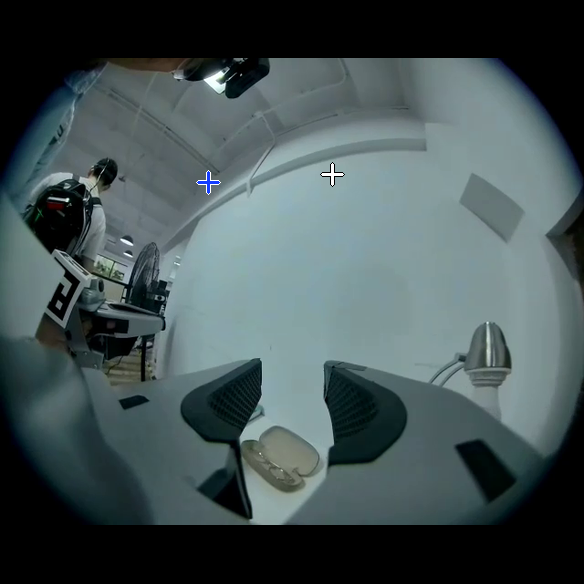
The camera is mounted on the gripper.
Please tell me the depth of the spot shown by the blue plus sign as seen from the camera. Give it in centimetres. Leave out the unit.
217.5

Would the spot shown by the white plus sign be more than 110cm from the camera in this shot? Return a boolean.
false

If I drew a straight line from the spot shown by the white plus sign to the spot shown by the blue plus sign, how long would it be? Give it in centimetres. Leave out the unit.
301.6

